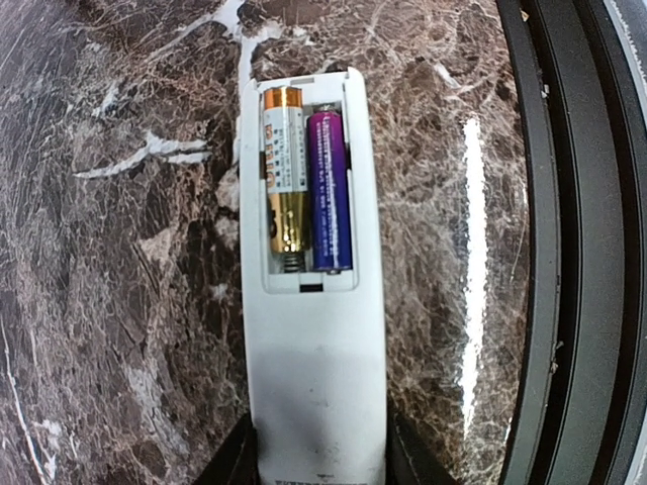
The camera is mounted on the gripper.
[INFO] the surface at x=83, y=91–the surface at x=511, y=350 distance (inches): 8.4
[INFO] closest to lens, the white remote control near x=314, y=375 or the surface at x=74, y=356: white remote control near x=314, y=375
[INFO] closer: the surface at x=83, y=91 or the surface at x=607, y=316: surface at x=607, y=316
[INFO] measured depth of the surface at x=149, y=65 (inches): 5.1
